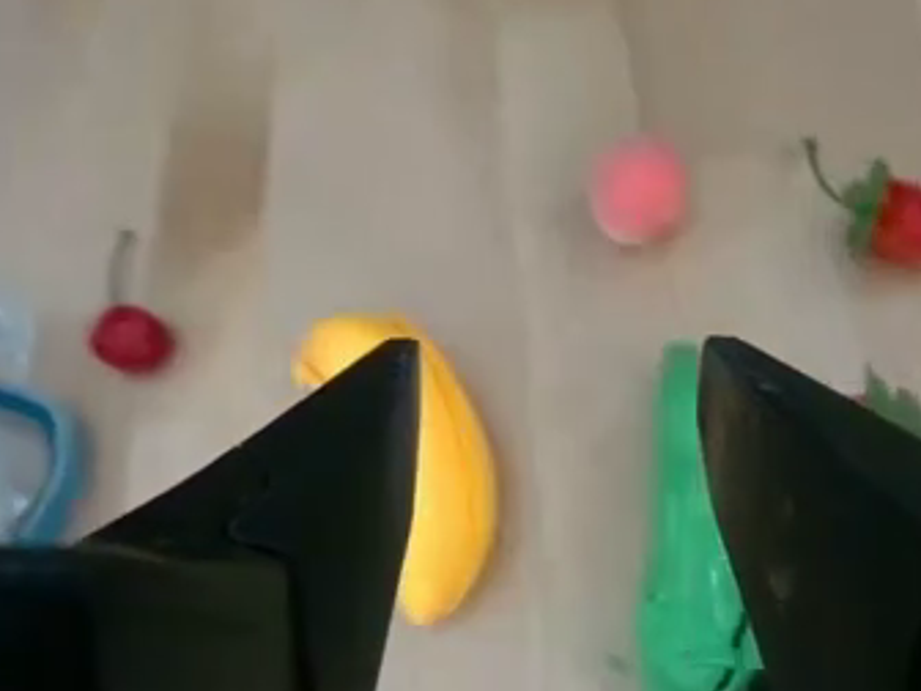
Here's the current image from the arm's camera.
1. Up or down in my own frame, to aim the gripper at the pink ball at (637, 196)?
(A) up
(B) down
B
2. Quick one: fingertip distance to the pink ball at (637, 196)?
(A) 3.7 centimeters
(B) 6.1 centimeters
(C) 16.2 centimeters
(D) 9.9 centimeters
C
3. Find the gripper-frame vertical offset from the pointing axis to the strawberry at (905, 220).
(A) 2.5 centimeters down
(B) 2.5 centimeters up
A
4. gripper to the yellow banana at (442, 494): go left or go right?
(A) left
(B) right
A
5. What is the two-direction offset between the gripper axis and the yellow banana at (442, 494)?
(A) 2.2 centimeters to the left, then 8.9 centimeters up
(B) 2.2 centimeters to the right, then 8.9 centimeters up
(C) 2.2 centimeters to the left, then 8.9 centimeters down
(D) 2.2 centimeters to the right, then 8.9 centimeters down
C
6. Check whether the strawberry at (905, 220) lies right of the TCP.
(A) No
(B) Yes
B
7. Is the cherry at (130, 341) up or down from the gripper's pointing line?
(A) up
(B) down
B
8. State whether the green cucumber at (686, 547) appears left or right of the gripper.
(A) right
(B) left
A
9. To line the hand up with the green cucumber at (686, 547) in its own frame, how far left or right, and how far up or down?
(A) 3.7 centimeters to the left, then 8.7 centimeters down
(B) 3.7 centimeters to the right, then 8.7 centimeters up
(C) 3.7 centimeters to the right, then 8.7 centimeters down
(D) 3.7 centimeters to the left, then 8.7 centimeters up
C
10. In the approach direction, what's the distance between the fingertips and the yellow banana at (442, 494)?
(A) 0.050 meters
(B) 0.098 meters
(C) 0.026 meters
B
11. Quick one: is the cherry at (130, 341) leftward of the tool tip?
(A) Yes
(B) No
A
